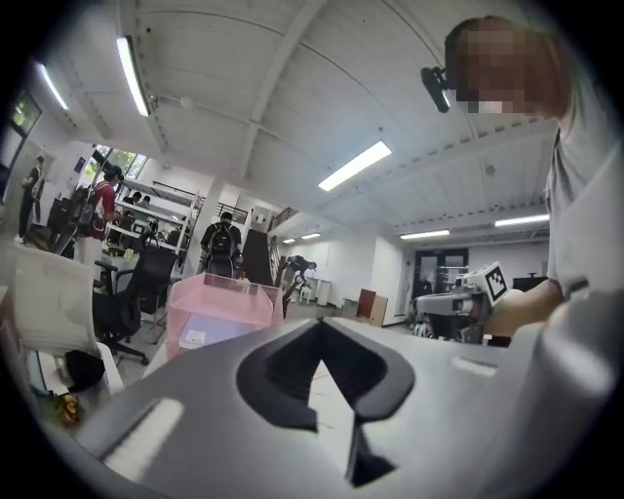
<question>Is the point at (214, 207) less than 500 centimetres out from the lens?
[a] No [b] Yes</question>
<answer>b</answer>
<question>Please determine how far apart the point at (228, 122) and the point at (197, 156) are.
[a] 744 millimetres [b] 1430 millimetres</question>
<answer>b</answer>
